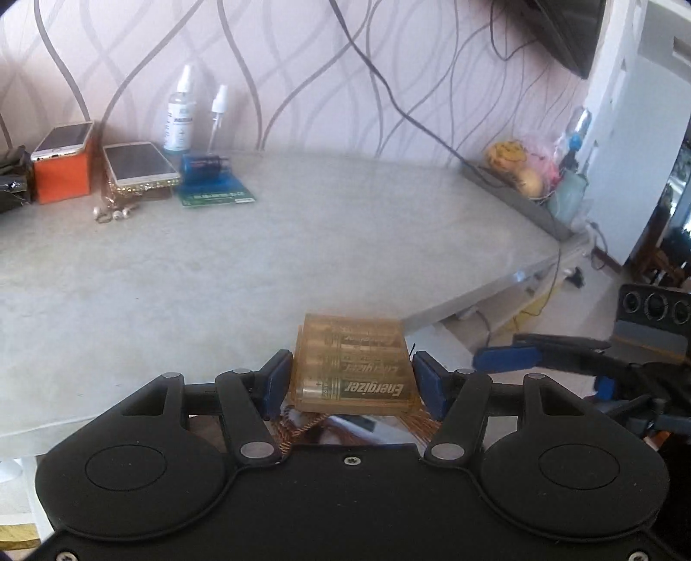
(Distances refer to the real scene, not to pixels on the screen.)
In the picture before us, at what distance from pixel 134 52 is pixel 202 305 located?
352 millimetres

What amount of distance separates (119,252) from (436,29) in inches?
25.81

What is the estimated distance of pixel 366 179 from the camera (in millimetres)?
500

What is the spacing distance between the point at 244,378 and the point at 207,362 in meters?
0.077

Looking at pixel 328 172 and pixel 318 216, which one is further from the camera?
pixel 328 172

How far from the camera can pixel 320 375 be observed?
128 mm

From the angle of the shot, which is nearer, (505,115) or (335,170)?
(335,170)

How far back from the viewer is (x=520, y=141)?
2.402ft

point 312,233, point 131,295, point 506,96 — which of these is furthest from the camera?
point 506,96

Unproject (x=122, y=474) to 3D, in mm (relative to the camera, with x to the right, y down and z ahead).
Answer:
(-44, 38, 41)

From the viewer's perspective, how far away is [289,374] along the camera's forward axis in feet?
0.420

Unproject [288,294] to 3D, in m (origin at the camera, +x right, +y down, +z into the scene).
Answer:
(-0.044, 0.012, 0.229)

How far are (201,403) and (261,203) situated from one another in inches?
11.04

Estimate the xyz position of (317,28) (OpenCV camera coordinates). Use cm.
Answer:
(-5.0, -38.0, 38.1)

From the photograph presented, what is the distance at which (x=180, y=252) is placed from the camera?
228mm

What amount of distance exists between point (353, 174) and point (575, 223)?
558 mm

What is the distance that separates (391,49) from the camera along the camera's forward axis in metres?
0.472

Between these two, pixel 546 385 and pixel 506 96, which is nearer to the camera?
pixel 546 385

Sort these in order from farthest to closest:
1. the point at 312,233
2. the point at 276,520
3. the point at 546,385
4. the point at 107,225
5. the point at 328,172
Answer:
the point at 328,172, the point at 312,233, the point at 107,225, the point at 546,385, the point at 276,520

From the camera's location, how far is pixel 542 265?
1.618 feet

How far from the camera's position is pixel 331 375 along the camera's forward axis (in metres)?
0.128

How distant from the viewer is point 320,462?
0.056 metres

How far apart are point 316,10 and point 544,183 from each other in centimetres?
64.4
